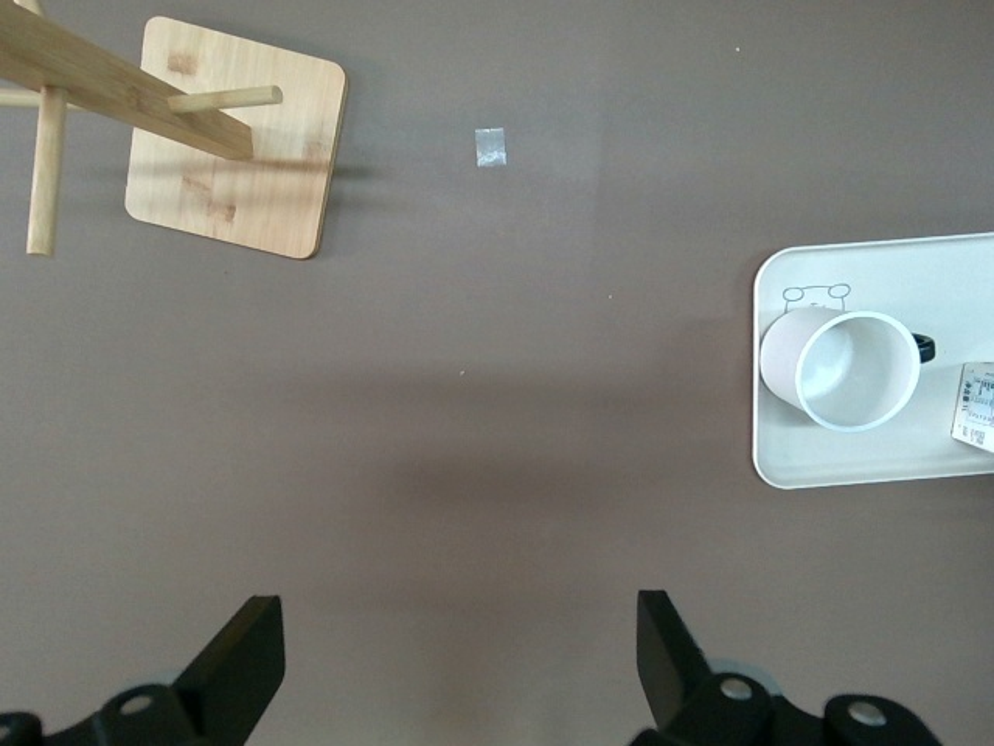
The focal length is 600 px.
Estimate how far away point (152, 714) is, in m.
0.100
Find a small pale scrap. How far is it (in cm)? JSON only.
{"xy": [491, 154], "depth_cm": 50.2}
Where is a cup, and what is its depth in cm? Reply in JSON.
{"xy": [847, 366], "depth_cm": 54.2}
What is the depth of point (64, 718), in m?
0.603
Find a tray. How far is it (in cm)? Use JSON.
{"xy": [934, 283], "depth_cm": 52.7}
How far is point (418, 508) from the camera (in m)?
0.564
